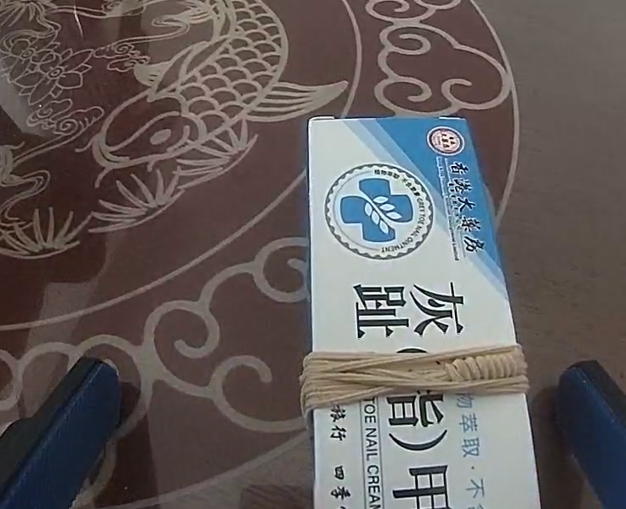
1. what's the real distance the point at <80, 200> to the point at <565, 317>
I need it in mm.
Roughly 142 mm.
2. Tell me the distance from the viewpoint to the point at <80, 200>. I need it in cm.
14.7 cm.
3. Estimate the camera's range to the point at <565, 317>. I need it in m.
It's about 0.122 m away.
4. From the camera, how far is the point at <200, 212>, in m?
Estimated at 0.143 m.
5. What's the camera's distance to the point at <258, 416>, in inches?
Around 4.5 in.
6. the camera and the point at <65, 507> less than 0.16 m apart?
yep
